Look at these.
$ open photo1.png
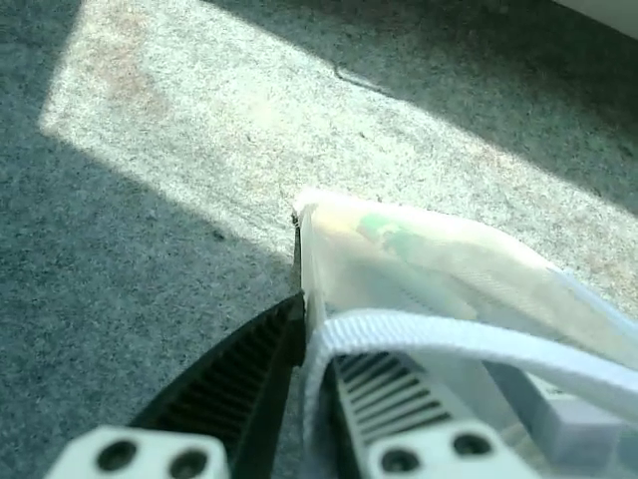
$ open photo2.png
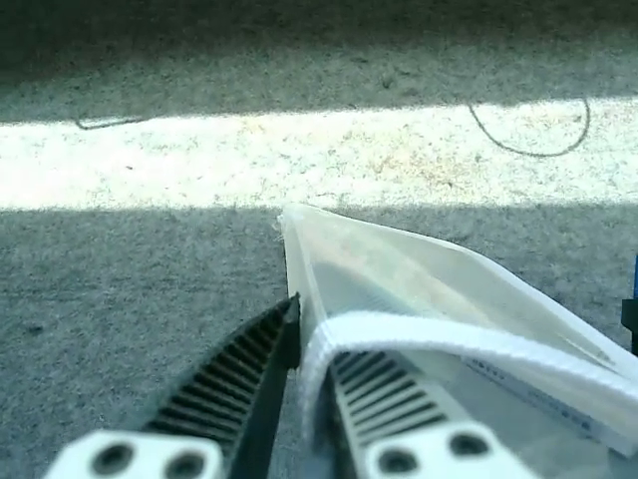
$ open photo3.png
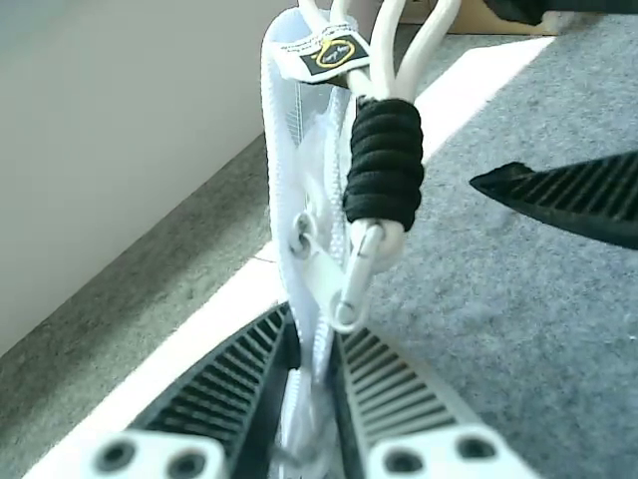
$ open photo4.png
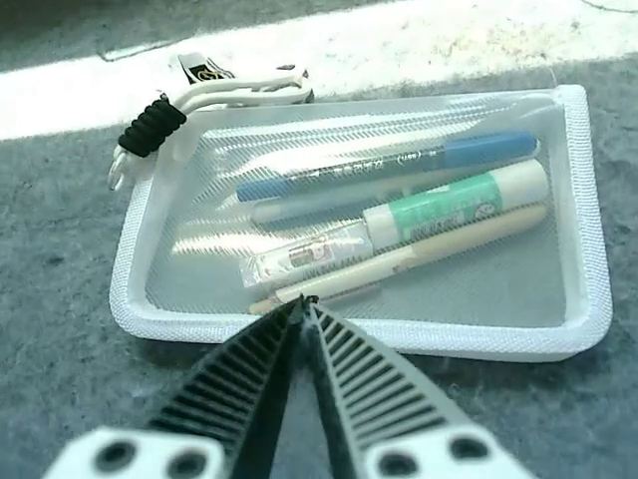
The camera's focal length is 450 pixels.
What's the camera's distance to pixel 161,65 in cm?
29.6
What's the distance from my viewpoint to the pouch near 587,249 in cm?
18.3
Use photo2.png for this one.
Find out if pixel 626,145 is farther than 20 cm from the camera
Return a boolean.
True
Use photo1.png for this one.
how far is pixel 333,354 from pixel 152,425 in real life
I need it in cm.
4.2
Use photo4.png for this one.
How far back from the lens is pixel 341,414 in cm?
8.9
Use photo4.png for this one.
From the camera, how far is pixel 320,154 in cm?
24.4
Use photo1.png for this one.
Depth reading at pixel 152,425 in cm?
8.2
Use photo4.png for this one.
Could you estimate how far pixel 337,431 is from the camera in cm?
8.8
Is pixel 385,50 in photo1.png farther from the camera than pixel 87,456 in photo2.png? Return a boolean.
True
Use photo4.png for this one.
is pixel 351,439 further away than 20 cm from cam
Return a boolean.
False
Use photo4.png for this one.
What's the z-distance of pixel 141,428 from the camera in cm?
8.1
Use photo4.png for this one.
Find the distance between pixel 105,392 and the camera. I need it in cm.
20.4
